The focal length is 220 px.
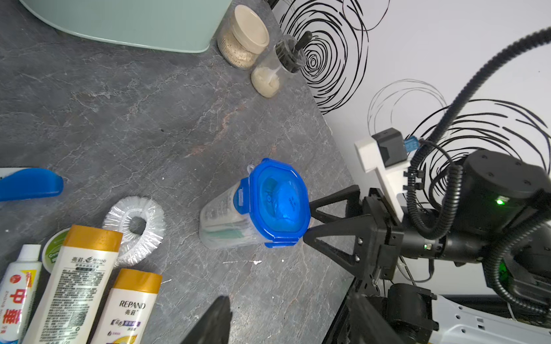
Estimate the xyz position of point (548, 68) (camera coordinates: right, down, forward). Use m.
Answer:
(0.520, -0.184, 0.391)

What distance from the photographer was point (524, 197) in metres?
0.173

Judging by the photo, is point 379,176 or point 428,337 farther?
point 428,337

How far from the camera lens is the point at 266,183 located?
232 millimetres

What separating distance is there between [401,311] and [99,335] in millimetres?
421

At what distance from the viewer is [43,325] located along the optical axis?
186 millimetres

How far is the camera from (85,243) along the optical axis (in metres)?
0.210

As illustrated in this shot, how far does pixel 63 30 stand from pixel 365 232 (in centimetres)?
40.0

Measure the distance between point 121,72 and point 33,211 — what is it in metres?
0.191

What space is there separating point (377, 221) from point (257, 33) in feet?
1.263

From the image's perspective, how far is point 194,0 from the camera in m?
0.301

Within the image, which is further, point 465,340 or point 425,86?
point 425,86

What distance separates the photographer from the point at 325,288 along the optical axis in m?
0.430

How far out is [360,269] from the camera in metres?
0.231

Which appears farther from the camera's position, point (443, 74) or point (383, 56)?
point (383, 56)

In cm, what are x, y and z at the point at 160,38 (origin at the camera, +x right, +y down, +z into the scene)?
(-16.3, -17.8, 33.1)

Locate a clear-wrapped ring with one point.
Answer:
[135,228]

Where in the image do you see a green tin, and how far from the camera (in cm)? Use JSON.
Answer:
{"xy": [52, 251], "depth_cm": 21.6}

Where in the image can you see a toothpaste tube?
(6, 316)

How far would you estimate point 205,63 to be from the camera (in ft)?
1.383
